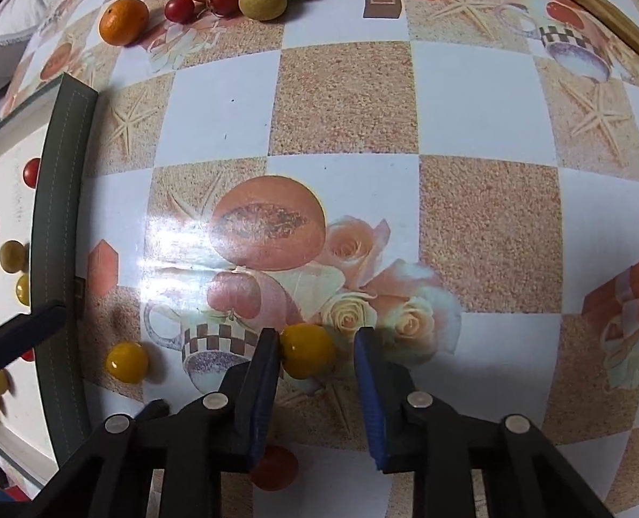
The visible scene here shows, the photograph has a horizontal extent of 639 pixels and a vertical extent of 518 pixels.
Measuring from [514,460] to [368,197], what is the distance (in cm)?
10.7

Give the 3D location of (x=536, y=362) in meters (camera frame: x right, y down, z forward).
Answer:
(0.090, 0.044, 0.111)

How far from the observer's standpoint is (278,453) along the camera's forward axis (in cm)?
12.0

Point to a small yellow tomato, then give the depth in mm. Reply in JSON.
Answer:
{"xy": [307, 349], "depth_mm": 117}

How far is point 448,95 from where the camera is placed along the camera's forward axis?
0.126 metres

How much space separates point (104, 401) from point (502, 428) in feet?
0.656

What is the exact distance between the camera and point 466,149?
4.87 inches

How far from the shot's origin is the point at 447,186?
125 mm

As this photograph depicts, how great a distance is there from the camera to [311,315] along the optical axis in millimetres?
132

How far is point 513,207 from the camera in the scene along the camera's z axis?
11.8 cm

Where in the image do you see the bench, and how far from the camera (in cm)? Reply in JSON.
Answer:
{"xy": [478, 104], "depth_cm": 12.3}

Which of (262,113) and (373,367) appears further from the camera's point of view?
(262,113)

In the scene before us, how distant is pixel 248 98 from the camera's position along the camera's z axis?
0.479ft

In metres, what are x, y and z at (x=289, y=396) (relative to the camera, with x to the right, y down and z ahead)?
(-0.012, 0.059, 0.132)

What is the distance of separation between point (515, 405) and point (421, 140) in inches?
4.72

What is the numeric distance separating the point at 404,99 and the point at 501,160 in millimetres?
50

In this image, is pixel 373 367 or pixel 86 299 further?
pixel 86 299

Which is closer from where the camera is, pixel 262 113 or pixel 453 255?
pixel 453 255

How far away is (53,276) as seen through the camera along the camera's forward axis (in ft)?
0.479
